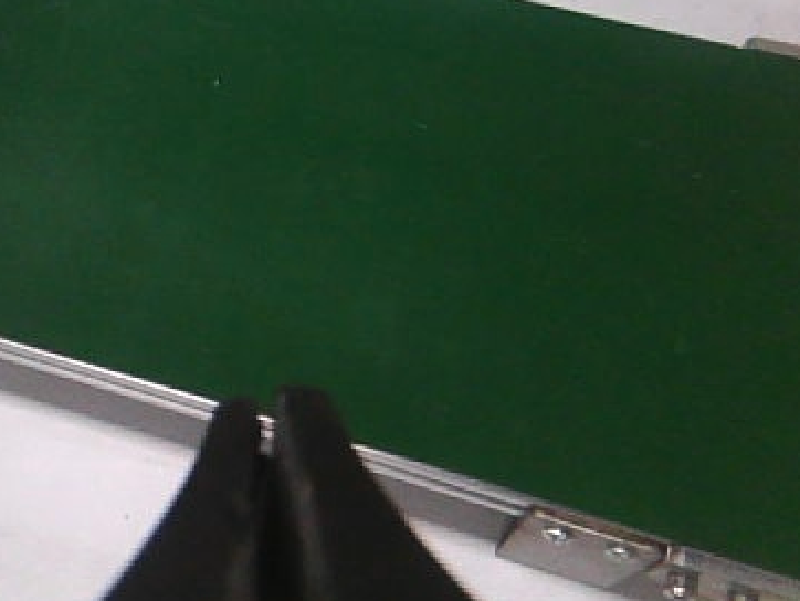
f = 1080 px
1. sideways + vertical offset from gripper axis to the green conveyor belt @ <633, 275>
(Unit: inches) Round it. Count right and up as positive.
[+4, -2]
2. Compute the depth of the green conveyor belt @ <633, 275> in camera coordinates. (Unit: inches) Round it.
11
